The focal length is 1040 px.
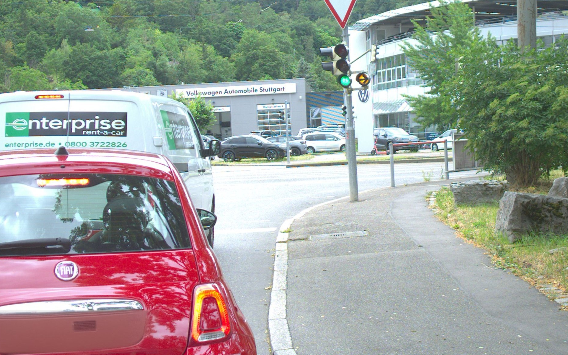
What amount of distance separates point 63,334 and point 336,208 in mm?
15309

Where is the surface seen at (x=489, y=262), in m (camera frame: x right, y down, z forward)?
(2.10, 0.87, 10.65)

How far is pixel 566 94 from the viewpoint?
58.1 feet

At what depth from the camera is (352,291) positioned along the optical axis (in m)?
9.54

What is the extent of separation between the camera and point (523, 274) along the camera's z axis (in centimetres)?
973

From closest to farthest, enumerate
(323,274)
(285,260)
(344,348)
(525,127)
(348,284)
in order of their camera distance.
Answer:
(344,348) < (348,284) < (323,274) < (285,260) < (525,127)

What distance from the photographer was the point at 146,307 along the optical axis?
417cm

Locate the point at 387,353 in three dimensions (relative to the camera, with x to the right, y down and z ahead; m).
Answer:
(0.70, 1.17, 6.98)

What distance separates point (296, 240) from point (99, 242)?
7.70 m

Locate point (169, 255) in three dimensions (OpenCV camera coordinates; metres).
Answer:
(-0.47, 0.31, 4.25)

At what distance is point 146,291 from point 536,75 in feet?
50.3

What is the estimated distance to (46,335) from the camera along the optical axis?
13.3 feet

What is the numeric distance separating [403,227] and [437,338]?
22.3 ft

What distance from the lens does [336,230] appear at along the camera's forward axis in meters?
14.3

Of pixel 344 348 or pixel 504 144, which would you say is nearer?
pixel 344 348

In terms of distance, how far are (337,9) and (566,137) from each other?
5.08m

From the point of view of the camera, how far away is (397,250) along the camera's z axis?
12.0 meters

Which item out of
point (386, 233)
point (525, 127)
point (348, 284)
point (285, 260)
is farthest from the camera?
point (525, 127)

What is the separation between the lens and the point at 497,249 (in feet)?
36.8

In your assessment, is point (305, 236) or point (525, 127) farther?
point (525, 127)

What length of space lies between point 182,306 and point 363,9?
1569 cm

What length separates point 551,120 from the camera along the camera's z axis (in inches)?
725
